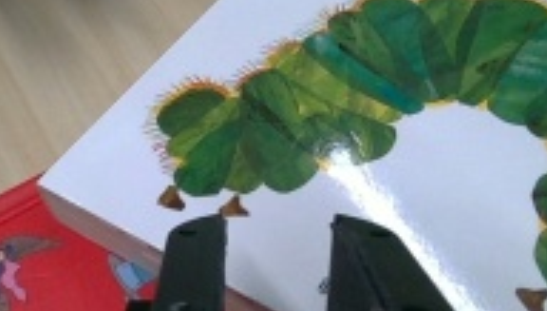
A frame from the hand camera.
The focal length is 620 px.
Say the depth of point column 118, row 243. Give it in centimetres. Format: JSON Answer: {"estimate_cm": 13.9}
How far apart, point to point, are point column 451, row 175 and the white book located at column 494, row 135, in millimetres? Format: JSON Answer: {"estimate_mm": 16}
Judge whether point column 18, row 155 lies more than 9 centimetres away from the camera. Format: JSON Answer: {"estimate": true}
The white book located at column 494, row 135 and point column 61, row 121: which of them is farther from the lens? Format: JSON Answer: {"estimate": "point column 61, row 121"}
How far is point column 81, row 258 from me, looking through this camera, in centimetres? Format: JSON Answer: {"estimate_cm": 14.5}
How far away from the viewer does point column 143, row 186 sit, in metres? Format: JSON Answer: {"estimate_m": 0.139}
